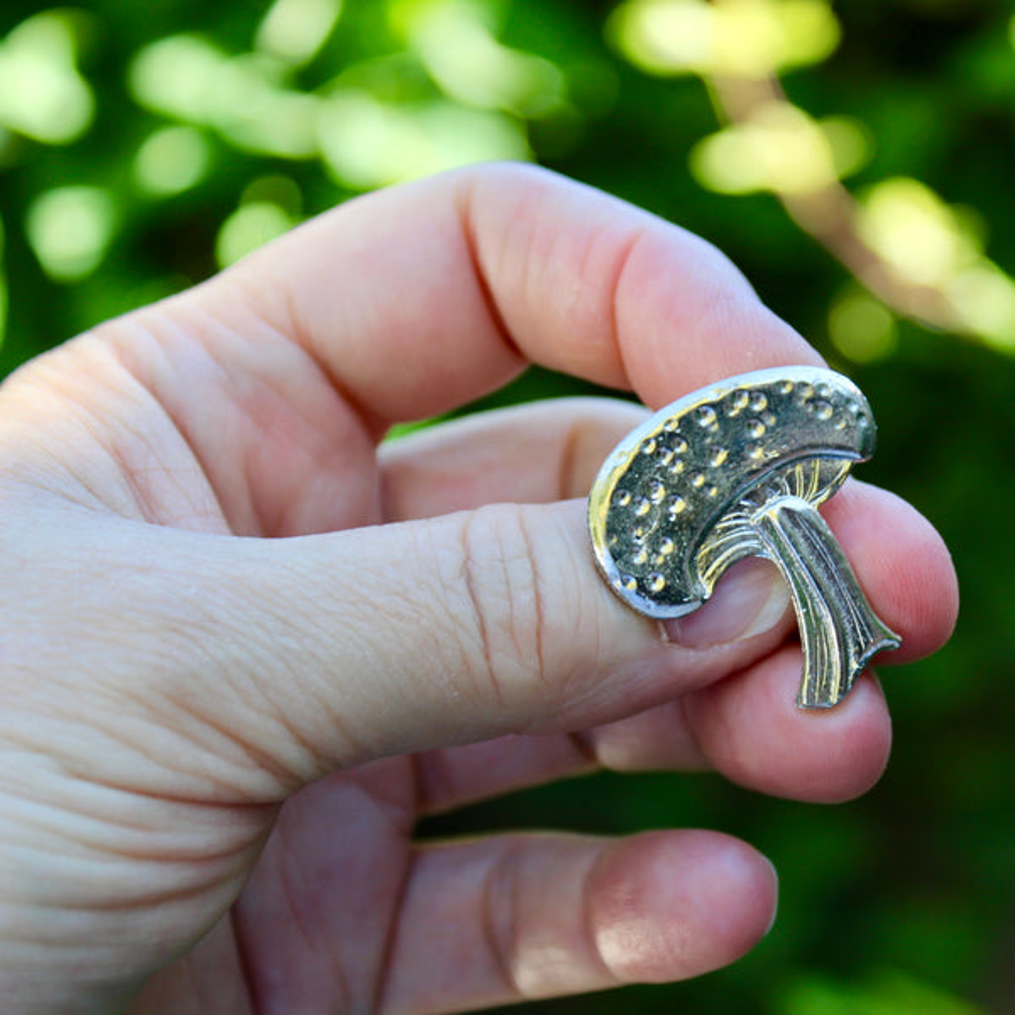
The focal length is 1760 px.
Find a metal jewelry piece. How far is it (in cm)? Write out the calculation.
Location: (745, 510)
Opposite edges: (660, 411), (870, 655)
Apparent size = √((870 - 660)² + (655 - 411)²) = 322 px
Physical size ≈ 3.1 cm
Depth = focal length × physical size / apparent size = 1760 × 3.1 / 322 = 16.9 cm
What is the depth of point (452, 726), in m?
0.167
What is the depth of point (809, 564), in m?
0.172
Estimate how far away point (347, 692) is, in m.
0.161
